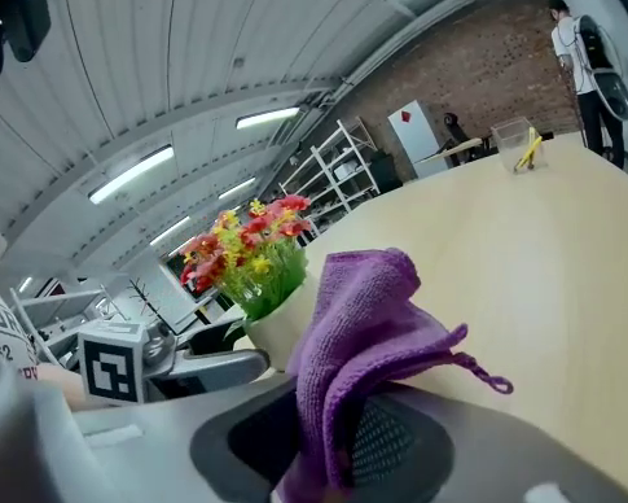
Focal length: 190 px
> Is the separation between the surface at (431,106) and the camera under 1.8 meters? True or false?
False
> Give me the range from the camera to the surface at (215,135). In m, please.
3.238 meters or so.
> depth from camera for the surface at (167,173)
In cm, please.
Depth: 321.3 centimeters.
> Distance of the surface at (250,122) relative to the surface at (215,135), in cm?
85.6 centimeters
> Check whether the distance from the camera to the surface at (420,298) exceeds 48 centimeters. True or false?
False
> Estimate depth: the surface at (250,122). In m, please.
The camera is 2.890 meters from the surface at (250,122).
